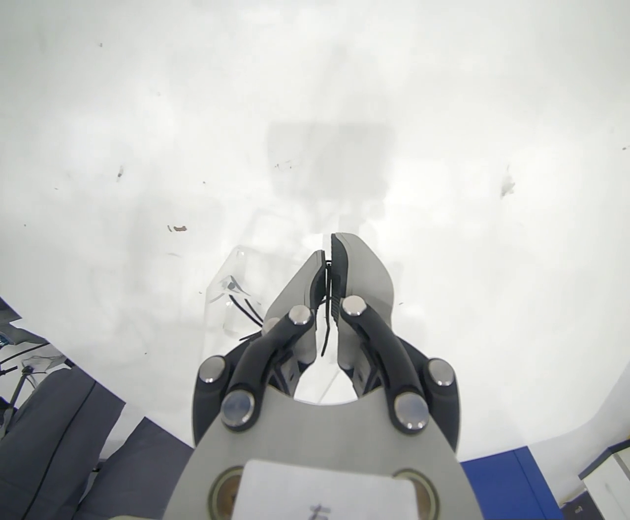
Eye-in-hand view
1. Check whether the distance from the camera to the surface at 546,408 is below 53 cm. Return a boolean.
True
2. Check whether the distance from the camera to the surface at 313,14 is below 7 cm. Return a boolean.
False
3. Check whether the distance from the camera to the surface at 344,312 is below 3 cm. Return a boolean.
False
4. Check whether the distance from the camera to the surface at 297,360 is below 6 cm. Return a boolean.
False
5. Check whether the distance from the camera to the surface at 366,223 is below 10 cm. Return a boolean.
False
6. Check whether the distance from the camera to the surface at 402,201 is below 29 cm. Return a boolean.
True
